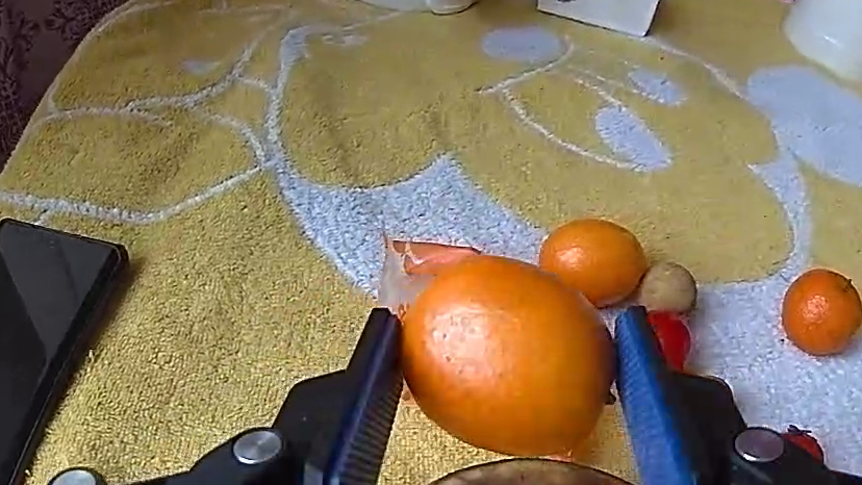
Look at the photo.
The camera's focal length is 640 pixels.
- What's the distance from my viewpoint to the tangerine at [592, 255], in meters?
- Roughly 0.258 meters
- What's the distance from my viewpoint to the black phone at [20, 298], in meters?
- Roughly 0.198 meters
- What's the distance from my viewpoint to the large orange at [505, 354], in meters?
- Roughly 0.103 meters
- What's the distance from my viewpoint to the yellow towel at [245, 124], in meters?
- Roughly 0.321 meters
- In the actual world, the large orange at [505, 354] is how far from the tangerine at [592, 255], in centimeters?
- Roughly 15.9 centimeters
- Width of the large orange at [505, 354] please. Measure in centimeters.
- Roughly 3.9 centimeters
